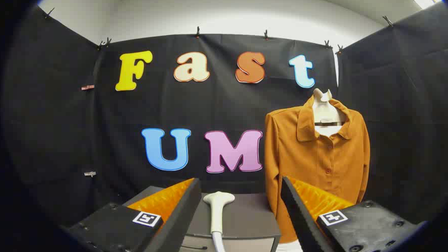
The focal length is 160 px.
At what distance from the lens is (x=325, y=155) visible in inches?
19.52

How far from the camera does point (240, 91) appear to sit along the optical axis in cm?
106.4

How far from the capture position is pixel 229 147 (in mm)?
1064

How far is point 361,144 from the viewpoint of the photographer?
0.479 metres

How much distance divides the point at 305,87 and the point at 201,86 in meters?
0.756

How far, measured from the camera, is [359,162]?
1.557 ft

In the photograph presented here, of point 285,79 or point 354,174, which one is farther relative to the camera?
point 285,79

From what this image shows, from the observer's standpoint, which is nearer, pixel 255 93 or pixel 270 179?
pixel 270 179

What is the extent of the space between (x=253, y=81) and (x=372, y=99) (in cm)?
86.6

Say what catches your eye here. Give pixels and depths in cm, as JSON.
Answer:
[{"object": "grey cabinet", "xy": [249, 220], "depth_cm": 47.4}, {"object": "orange button-up shirt", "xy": [319, 160], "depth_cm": 50.0}]

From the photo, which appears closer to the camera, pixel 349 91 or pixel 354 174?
pixel 354 174

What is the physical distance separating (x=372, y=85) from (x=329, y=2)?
1476 mm

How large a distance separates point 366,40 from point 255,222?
4.737 feet

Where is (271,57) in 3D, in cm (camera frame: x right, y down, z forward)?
(33.5, -55.8, 105.9)

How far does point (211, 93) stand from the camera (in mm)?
1047

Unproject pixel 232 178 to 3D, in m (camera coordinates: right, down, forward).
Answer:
(0.050, 0.407, 1.070)

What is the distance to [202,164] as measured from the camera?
105.0cm

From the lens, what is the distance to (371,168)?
73.2cm
